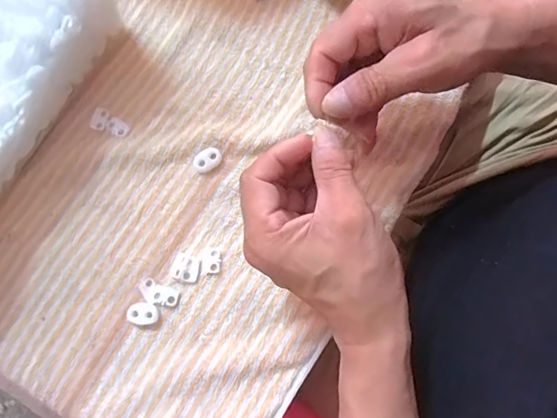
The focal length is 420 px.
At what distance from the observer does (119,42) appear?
1.154 ft

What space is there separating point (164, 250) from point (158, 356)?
0.076 meters

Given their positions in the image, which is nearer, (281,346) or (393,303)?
(393,303)

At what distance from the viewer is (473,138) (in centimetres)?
38.8

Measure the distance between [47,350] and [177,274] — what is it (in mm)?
108

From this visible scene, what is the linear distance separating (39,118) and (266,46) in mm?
181

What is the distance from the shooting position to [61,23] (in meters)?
0.280

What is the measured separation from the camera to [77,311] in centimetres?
31.4

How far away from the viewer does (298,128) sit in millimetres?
329

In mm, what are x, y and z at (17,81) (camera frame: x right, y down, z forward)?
(-176, -86, 286)

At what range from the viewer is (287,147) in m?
0.246

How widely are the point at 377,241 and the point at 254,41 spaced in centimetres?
21.1

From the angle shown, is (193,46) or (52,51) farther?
(193,46)

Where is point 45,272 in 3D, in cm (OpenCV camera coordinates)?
(-17.5, 4.8, 32.0)

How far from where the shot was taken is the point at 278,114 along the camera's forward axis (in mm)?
336

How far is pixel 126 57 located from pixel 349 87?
7.83 inches

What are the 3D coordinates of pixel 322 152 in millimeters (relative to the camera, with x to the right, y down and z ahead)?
(26, -33, 247)

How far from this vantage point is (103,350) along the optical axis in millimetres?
309

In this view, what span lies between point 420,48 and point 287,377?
9.08 inches

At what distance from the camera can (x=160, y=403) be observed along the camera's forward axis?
29.9 centimetres

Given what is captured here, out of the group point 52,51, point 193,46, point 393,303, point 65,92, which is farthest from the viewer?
point 193,46

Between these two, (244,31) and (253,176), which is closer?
(253,176)

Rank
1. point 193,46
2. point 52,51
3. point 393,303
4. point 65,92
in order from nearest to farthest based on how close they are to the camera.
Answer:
1. point 393,303
2. point 52,51
3. point 65,92
4. point 193,46
